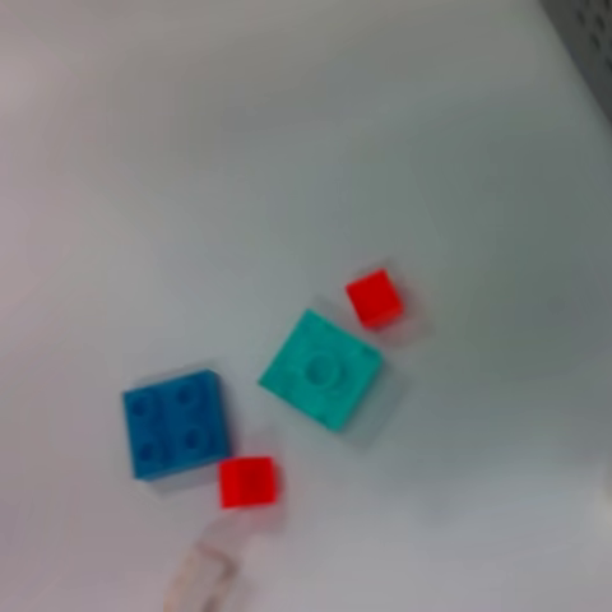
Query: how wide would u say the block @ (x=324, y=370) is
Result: ~3.4 centimetres
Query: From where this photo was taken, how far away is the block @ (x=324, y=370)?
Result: ~27.0 centimetres
